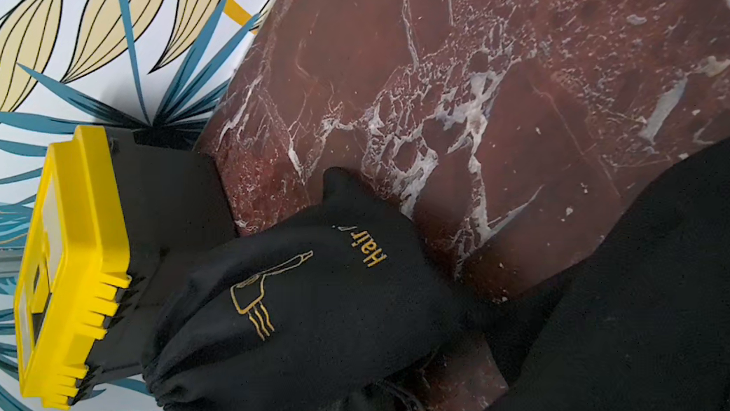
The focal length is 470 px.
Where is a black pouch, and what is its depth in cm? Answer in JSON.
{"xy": [317, 305], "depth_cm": 29.1}
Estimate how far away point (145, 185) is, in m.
0.519
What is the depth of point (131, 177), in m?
0.513
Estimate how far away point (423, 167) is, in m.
0.365
